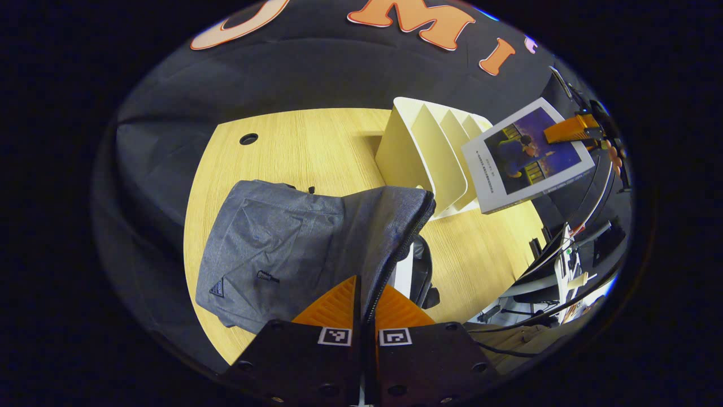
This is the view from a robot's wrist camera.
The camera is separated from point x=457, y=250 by 13.9in.
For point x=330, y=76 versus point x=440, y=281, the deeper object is point x=330, y=76.
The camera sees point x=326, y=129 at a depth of 18.3in.
